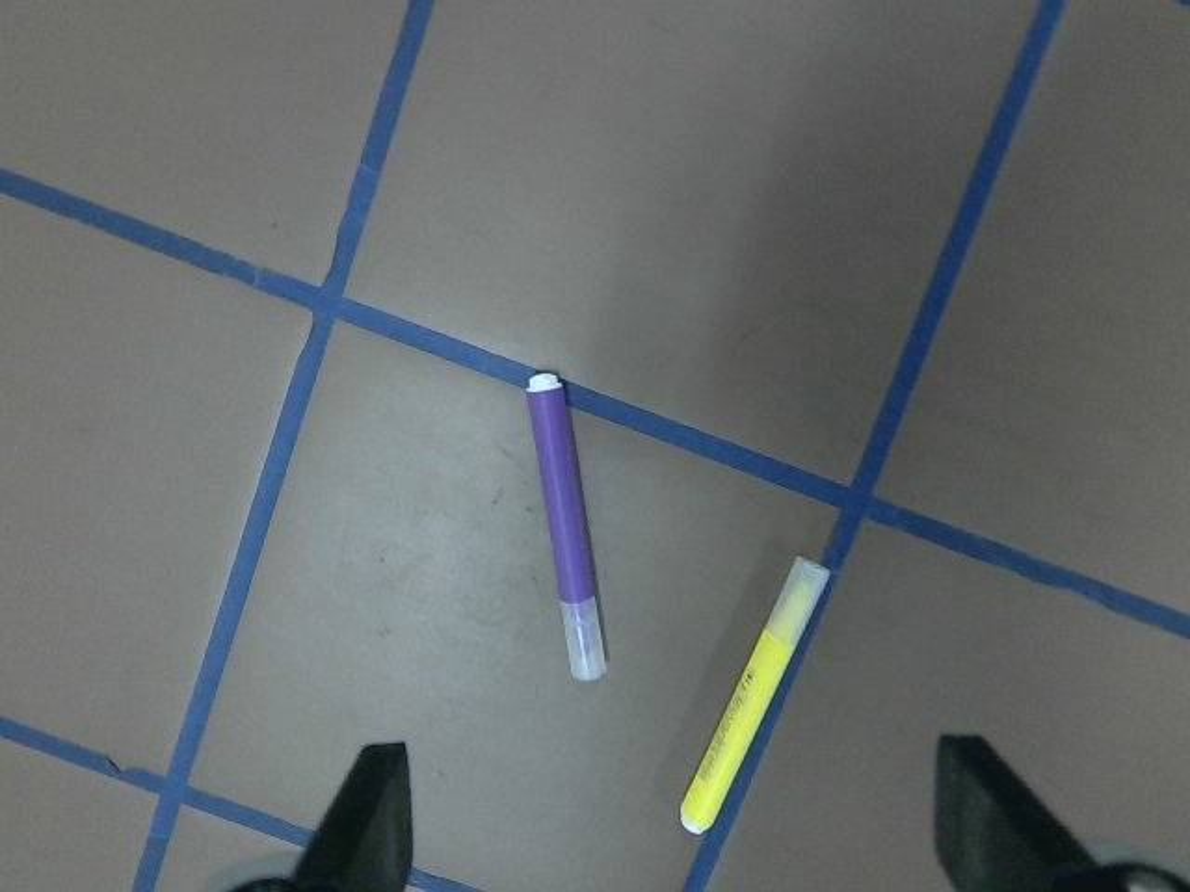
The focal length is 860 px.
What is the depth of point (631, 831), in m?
0.40
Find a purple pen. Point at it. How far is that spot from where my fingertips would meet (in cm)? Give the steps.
Where the fingertips would meet: pixel (666, 758), depth ≈ 16.0 cm
Purple pen: pixel (547, 398), depth ≈ 36.1 cm
Forward = object depth − fingertip depth = 36.1 − 16.0 = 20.1 cm
Right of the fingertips ≈ -3.4 cm
Down from the fingertips ≈ -7.9 cm
Straight-line distance = √(forward² + right² + down²) = √(20.1² + (-3.4)² + (-7.9)²) = 21.9 cm
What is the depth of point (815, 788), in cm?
39.6
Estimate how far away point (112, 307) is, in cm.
37.0
